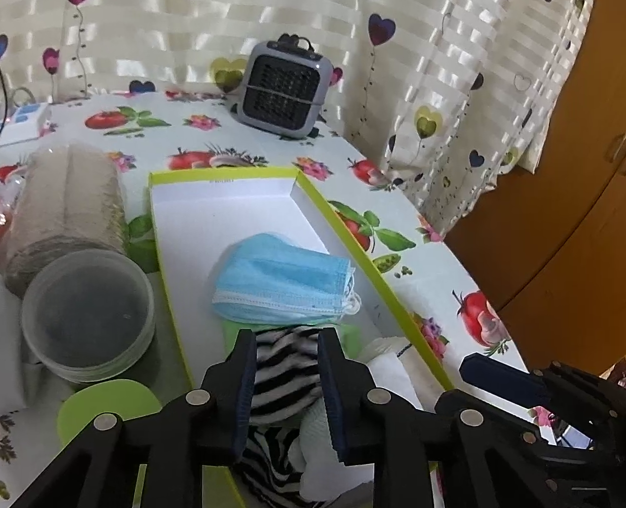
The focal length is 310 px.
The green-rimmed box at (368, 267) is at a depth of 24.5 cm.
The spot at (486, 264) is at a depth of 90.7 cm.
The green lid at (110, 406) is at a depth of 8.8 cm.
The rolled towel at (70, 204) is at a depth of 14.0 cm.
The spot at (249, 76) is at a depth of 37.3 cm.
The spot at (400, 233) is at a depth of 35.4 cm.
